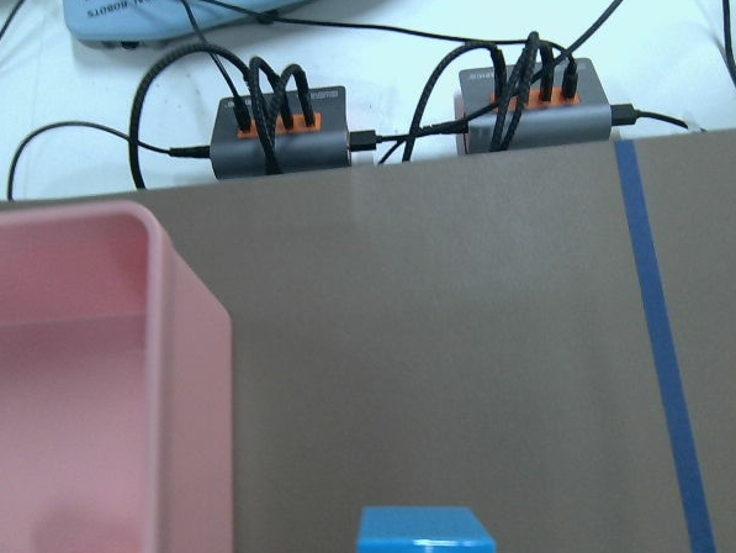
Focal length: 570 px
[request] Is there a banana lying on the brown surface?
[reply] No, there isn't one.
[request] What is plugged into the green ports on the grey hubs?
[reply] The ports are orange; black cables are plugged in.
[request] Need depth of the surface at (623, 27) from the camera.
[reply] Roughly 43.3 centimeters
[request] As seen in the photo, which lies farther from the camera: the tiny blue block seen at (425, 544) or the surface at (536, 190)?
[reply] The surface at (536, 190)
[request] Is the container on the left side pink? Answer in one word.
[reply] Yes
